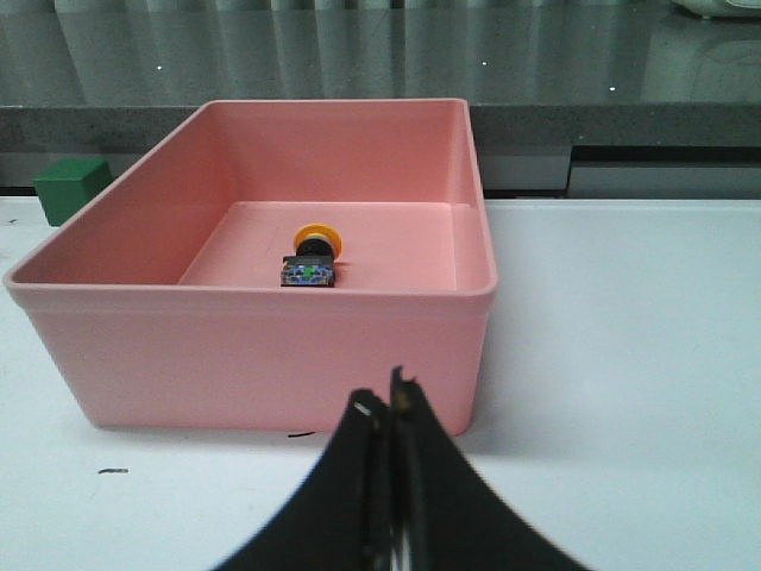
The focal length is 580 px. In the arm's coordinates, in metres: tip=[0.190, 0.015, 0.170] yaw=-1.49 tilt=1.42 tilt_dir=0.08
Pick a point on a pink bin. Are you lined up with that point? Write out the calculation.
Pink bin: at (155, 300)
Where the gripper would land if lowered straight down: below the image
Offset right in the image ≈ -0.110 m
Offset up in the image ≈ 0.148 m
Image right, in the arm's axes = (cos(yaw), sin(yaw)) = (cos(-1.49), sin(-1.49)) = (0.081, -0.997)
Image up, in the arm's axes = (-sin(yaw), cos(yaw)) = (0.997, 0.081)
Move = offset right * image right + offset up * image up = -0.110 * (0.081, -0.997) + 0.148 * (0.997, 0.081) = (0.139, 0.122) m
Goal = tip + move = (0.190, 0.015) + (0.139, 0.122) = (0.329, 0.137) m
Length of the move = sqrt(0.139^2 + 0.122^2) = 0.185 m
Lined up (within 0.02 m)? 0.185 >= 0.02, so no
